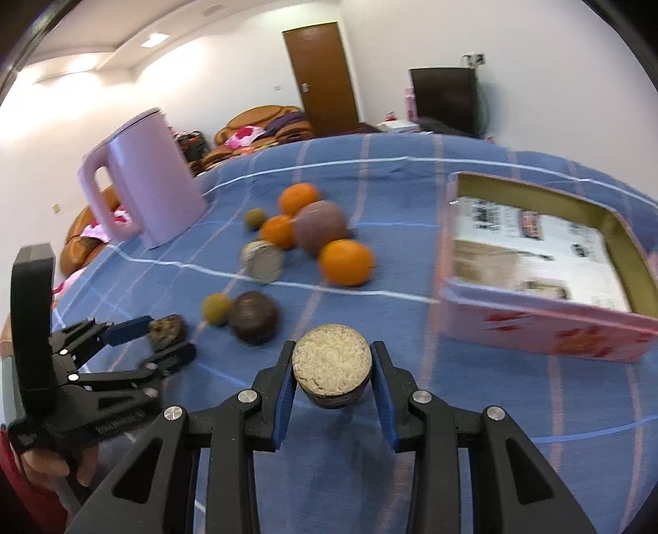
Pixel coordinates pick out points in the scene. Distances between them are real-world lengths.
measured distance the spot at (424, 167) to the spot at (313, 415)	26.1 cm
estimated depth of the spot at (131, 383)	11.3 cm
proximity winner the spot at (375, 115) vs the spot at (424, 167)	the spot at (424, 167)
more distant of the spot at (261, 72) / the spot at (313, 415)	the spot at (261, 72)
